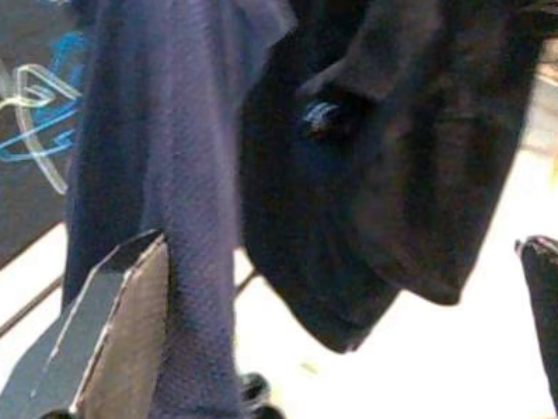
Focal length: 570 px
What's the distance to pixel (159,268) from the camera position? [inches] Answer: 3.9 inches or so.
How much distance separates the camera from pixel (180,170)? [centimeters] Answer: 10.6 centimeters or so.
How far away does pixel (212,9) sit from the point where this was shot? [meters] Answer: 0.112 meters from the camera.
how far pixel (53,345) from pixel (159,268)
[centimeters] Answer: Around 2.5 centimeters, point to point.
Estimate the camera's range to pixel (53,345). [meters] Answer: That's 0.076 meters.
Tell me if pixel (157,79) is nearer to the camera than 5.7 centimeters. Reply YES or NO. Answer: NO
